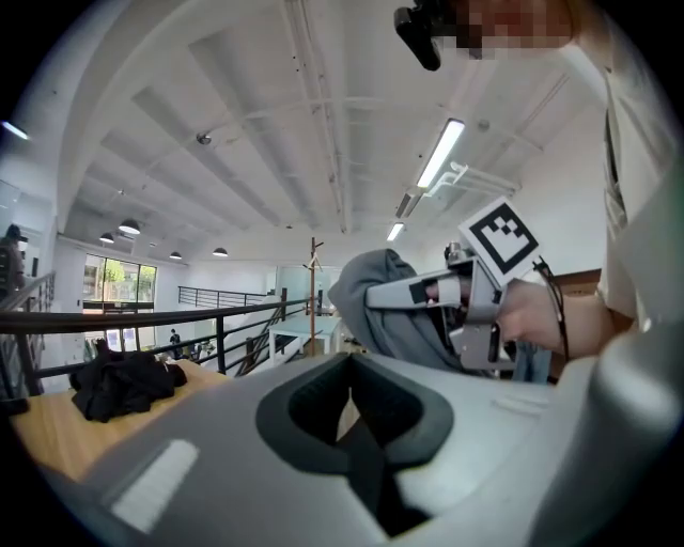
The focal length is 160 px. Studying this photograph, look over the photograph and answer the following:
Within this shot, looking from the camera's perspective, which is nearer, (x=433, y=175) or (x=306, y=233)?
(x=433, y=175)

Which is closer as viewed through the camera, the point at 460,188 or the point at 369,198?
the point at 460,188

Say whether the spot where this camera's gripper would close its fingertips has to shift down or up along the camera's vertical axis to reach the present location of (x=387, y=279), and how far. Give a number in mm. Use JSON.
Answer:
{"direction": "up", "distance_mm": 46}

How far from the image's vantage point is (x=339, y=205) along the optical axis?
12.754 feet

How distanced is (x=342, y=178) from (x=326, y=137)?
107.1 cm

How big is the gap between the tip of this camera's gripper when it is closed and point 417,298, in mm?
78

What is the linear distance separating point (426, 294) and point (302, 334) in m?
1.95

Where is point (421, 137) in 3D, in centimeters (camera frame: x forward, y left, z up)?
(183.4, -109.5, 200.8)

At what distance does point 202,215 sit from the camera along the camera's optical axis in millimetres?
4182

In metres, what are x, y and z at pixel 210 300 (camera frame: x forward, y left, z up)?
(5.580, 5.806, -1.172)

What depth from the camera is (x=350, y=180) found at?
10.218 ft

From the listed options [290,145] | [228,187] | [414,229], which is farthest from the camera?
[414,229]

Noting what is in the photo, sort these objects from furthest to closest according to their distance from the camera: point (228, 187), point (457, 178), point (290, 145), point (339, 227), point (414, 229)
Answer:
point (339, 227)
point (414, 229)
point (228, 187)
point (290, 145)
point (457, 178)

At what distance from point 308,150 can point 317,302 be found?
445.9cm

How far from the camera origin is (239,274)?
5.71m

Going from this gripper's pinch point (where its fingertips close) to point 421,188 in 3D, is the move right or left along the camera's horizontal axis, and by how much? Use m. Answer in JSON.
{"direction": "right", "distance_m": 1.235}

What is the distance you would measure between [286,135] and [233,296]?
6.02 meters

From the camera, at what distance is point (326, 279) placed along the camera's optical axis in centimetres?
585.1

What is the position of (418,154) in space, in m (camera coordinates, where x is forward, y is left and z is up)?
(2.179, -1.172, 1.963)

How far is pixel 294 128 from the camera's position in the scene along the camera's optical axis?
194.8 cm

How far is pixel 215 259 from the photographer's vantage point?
5.73 metres

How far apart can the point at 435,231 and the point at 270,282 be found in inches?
234.12

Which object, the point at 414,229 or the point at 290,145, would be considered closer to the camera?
the point at 290,145

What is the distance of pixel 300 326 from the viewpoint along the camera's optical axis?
219.9 centimetres

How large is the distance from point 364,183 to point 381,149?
38.71 inches

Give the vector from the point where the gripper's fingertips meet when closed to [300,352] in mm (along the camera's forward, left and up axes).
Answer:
(2727, 892, -1456)

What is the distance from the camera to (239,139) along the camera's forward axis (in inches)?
77.14
